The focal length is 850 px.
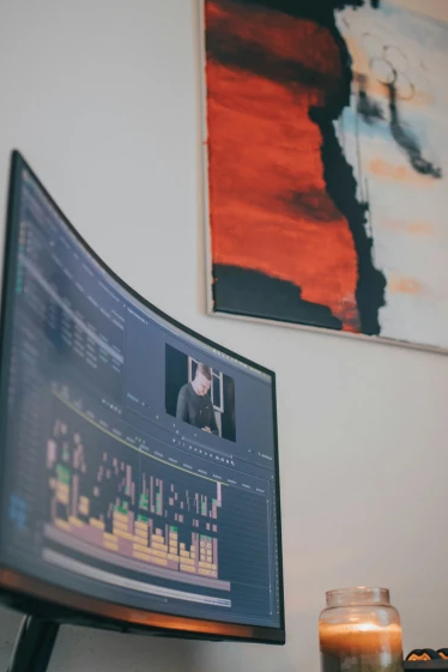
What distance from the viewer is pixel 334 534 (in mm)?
1555

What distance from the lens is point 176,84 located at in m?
1.74

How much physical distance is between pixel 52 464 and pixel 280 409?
0.84 meters

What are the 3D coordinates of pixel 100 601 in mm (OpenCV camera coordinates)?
(-126, 271, 859)

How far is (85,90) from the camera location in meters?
1.61

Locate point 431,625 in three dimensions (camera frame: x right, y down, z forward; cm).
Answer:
(39, 55, 158)

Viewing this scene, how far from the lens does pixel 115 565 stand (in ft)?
2.98

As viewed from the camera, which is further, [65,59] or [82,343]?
[65,59]

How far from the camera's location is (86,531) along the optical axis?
849mm

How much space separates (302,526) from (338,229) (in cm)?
65

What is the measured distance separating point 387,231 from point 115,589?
3.93 feet

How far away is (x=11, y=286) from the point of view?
790mm

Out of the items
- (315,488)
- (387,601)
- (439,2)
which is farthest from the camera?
(439,2)

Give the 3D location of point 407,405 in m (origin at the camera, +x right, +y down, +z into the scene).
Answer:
(0.39, 0.15, 1.77)

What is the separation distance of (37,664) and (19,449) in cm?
38

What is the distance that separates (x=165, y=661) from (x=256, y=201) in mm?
898

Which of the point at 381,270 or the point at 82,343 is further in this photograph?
the point at 381,270

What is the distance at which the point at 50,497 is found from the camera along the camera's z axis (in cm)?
79

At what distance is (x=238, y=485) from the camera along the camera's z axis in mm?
1224

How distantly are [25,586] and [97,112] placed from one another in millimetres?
1098

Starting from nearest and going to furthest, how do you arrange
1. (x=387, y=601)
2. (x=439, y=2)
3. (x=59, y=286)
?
(x=59, y=286)
(x=387, y=601)
(x=439, y=2)

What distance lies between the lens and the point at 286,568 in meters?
1.47

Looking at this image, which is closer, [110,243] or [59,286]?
[59,286]
